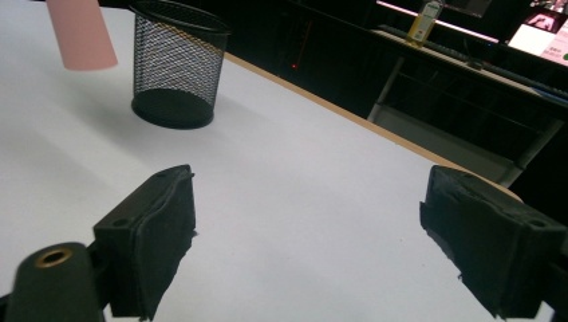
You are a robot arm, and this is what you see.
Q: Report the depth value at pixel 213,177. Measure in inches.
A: Approximately 9.5 inches.
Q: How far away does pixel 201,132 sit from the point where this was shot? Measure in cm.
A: Approximately 29.5 centimeters.
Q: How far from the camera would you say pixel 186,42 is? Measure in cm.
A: Approximately 24.5 centimeters.
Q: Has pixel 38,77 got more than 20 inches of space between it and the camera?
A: No.
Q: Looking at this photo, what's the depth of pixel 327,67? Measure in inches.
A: Approximately 70.6 inches.
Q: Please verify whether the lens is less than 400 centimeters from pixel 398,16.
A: Yes.
